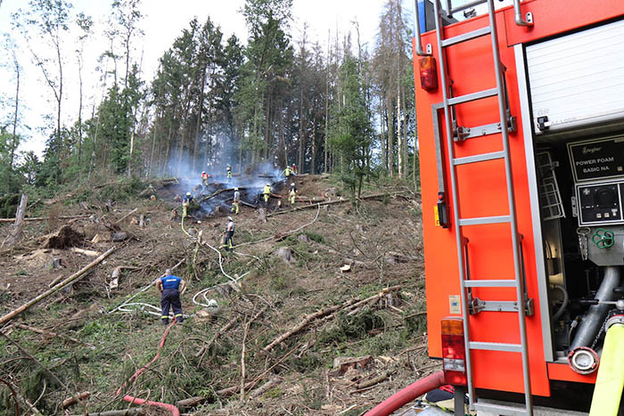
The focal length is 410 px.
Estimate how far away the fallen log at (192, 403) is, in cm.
524.2
